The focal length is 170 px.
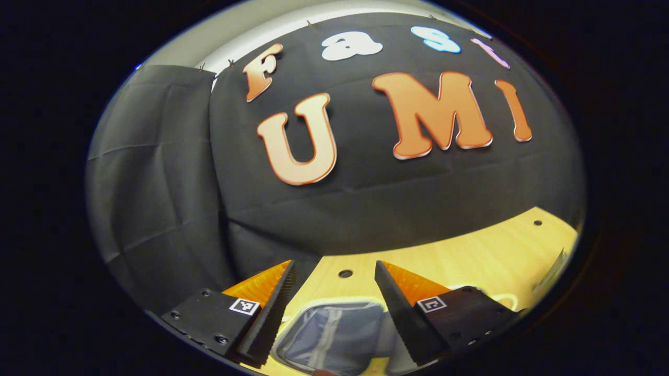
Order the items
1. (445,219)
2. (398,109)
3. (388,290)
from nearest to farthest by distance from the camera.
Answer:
(388,290), (398,109), (445,219)

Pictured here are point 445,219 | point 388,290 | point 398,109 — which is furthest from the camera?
point 445,219

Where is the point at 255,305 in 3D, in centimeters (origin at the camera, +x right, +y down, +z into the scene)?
(-4.4, 7.2, 6.3)

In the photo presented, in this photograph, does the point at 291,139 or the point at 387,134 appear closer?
the point at 387,134

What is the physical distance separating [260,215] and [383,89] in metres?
0.748

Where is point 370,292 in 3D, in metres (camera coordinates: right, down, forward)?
(0.113, 0.361, 0.423)

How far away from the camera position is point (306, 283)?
0.537m

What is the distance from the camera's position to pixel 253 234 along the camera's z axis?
28.36 inches

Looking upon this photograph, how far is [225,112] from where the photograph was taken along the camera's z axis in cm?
61.1

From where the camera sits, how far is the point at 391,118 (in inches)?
18.22

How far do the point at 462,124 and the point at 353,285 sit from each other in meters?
0.725

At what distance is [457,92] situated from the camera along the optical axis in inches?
14.17

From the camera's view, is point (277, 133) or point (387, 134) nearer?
point (387, 134)

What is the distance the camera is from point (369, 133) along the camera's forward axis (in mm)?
495

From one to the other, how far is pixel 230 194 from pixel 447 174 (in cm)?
92.0

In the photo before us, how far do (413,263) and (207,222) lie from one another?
88.0 cm

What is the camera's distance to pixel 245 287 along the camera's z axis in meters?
0.087

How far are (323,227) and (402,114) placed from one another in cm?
54.9

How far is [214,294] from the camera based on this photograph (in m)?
0.061

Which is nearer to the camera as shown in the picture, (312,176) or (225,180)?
(312,176)

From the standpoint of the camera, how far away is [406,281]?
99 mm

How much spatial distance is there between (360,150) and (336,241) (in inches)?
16.32

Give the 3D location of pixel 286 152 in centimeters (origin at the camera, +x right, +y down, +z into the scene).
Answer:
(-17.8, -16.1, 58.3)
